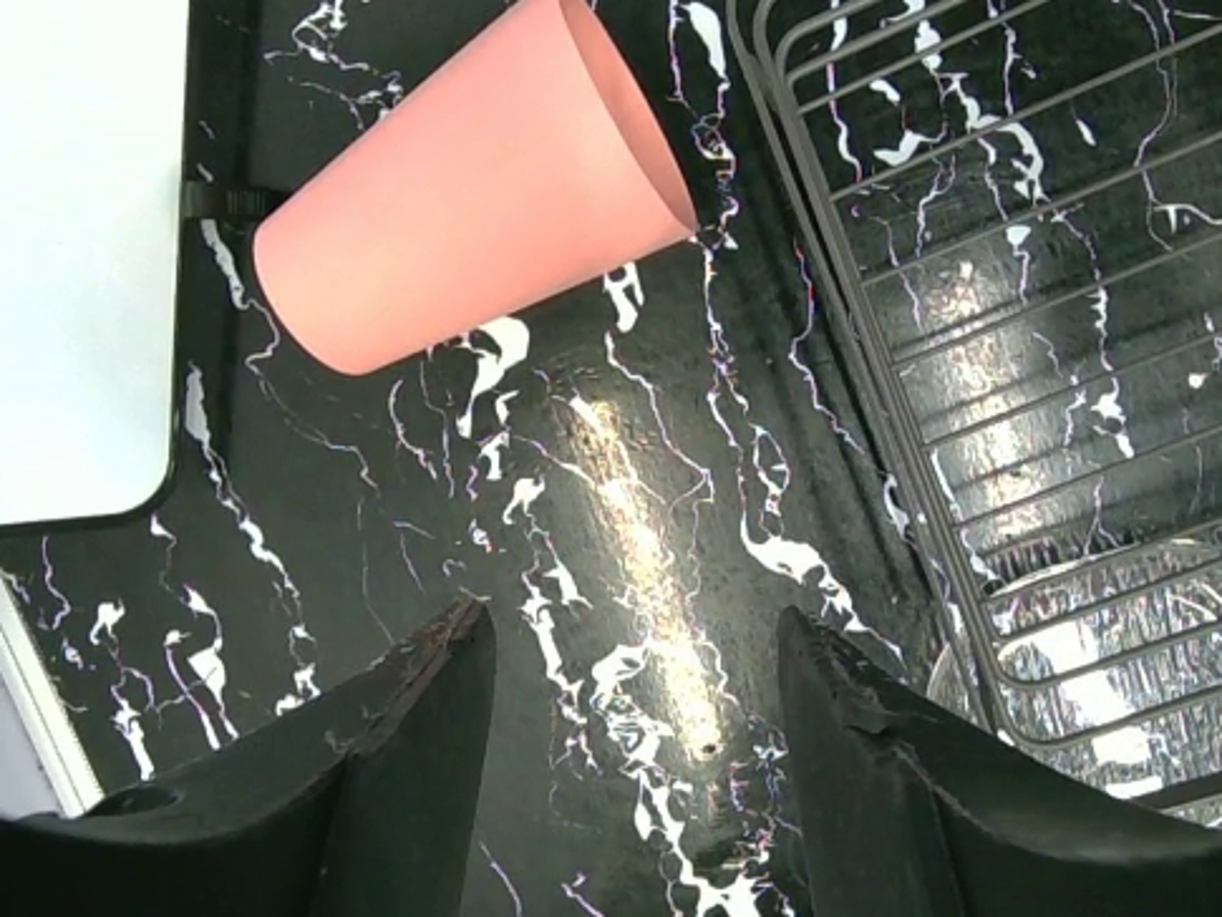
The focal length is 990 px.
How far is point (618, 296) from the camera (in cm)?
36.2
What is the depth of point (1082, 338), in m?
0.348
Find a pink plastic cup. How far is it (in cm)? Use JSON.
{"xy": [522, 175], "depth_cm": 28.0}
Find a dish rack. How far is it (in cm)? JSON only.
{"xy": [1109, 137], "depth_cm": 33.3}
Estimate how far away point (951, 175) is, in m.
0.341
